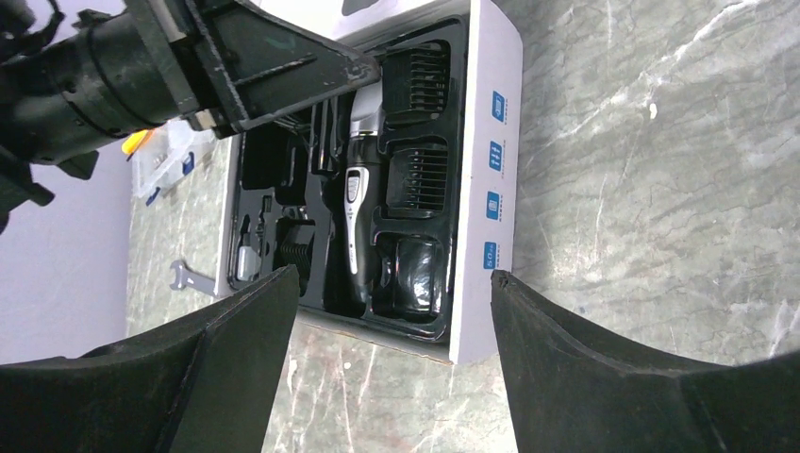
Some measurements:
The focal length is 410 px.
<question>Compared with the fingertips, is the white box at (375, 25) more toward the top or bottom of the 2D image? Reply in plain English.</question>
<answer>The white box at (375, 25) is closer to the top edge than the fingertips.</answer>
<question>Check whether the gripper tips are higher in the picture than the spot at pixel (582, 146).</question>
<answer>No.</answer>
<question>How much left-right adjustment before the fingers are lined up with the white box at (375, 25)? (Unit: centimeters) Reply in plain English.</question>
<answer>For the fingers to line up with the white box at (375, 25), the hand should shift 1.7 cm left.</answer>
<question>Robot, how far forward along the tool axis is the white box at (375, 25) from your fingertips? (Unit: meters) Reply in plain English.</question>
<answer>The approach-axis offset between the TCP and the white box at (375, 25) is 0.201 m.</answer>
